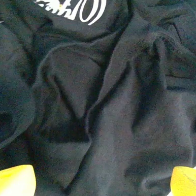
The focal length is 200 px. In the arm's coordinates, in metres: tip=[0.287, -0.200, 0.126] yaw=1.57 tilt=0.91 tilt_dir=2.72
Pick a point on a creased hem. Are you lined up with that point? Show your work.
Creased hem: pixel (105, 185)
Going straight down, the gripper lands at: (57, 174)
Gap right in the image ≈ 0.048 m
Gap up in the image ≈ -0.010 m
Image right, in the arm's axes = (cos(yaw), sin(yaw)) = (cos(1.57), sin(1.57)) = (0.001, 1.000)
Image up, in the arm's axes = (-sin(yaw), cos(yaw)) = (-1.000, 0.001)
Move = gap right × image right + gap up × image up = 0.048 × (0.001, 1.000) + (-0.010) × (-1.000, 0.001) = (0.010, 0.048) m
Target = tip + move = (0.287, -0.200) + (0.010, 0.048) = (0.297, -0.152) m
Length of the move = √(0.010² + 0.048²) = 0.049 m
Lined up (within 0.02 m)? 0.049 ≥ 0.02, so no
